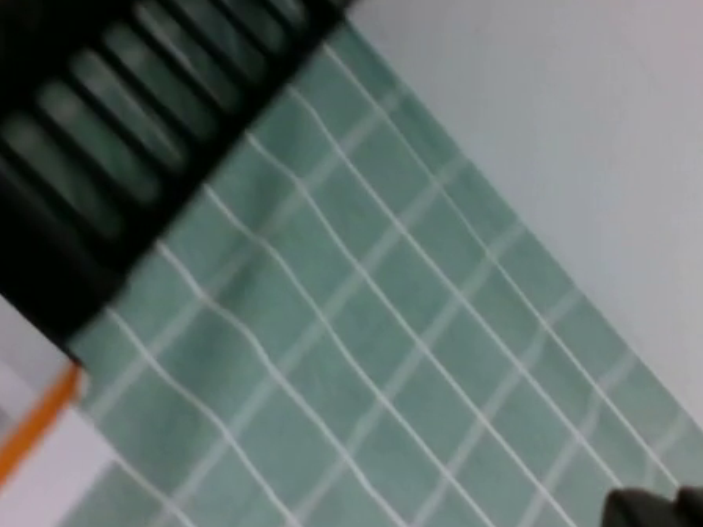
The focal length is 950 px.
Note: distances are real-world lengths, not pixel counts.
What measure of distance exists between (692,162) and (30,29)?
30.2 cm

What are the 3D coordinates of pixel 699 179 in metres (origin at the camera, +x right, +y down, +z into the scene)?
(0.162, -0.039, 0.462)

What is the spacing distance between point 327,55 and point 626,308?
216 millimetres

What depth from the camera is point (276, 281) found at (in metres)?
0.438

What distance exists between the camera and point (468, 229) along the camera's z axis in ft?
1.709

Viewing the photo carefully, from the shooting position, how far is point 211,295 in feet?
1.365

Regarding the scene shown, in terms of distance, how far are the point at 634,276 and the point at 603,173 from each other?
0.215 feet

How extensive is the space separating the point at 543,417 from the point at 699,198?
13.5cm

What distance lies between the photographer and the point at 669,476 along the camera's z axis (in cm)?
54.6

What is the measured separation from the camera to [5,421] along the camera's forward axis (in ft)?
0.900

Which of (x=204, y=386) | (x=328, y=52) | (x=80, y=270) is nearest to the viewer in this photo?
(x=80, y=270)

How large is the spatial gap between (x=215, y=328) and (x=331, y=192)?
103 millimetres

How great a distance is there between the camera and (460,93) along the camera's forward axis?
509 millimetres

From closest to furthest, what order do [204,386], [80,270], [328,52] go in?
[80,270], [204,386], [328,52]

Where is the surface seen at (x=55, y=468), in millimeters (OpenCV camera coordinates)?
(-111, 77, 349)

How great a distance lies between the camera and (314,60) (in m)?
0.498

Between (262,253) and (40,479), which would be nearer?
(40,479)

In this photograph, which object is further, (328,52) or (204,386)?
(328,52)

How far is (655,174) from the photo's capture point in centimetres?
47.5

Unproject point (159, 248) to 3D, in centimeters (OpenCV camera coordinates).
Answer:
(-8.4, -0.7, 40.9)

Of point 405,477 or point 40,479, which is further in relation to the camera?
point 405,477

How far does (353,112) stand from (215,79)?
0.080m

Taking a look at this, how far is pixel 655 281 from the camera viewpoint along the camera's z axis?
51.6cm
